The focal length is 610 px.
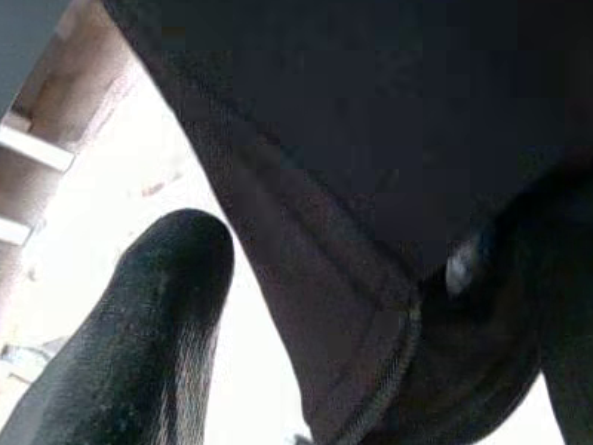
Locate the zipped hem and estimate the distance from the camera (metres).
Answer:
(372, 367), 0.097 metres

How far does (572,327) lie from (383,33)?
1.87 inches

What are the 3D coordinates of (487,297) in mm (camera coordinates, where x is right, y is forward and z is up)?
(31, 97, -13)

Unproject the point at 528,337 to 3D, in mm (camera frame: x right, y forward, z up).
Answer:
(39, 97, -19)

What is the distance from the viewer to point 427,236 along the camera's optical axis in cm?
8.8

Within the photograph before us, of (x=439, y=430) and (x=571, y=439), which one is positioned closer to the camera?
(x=571, y=439)

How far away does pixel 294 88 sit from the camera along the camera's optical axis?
87mm

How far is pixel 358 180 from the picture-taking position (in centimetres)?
8.8

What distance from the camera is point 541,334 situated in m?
0.086

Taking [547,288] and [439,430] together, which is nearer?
[547,288]

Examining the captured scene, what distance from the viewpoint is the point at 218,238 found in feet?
0.301

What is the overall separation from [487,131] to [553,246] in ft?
0.065

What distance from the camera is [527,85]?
85 millimetres

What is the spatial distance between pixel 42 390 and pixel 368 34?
0.060 metres

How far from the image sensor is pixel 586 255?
0.262 ft

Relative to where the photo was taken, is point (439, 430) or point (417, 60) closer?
point (417, 60)

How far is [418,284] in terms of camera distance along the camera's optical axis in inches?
3.62

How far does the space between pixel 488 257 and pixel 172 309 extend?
0.171 ft
